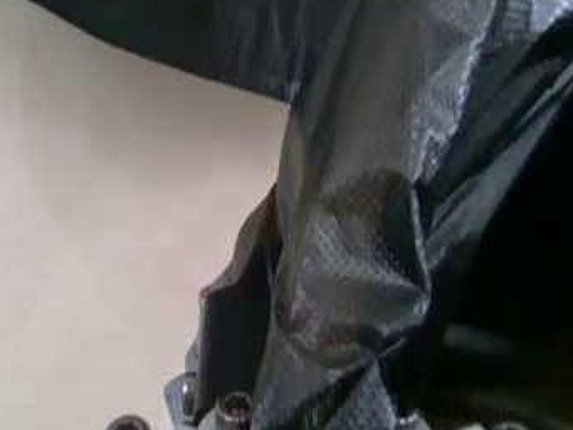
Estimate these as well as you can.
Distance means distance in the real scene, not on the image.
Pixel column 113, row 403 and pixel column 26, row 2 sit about twenty-seven centimetres from each other.
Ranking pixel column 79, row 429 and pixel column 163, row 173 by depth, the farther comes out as pixel column 79, row 429.
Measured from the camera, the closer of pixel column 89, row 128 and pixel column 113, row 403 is pixel column 89, row 128.
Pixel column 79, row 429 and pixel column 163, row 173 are twenty-one centimetres apart.
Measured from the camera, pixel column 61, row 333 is forty-three centimetres away.
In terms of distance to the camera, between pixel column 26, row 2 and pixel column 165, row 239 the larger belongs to pixel column 165, row 239.
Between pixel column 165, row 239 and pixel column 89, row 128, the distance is nine centimetres.
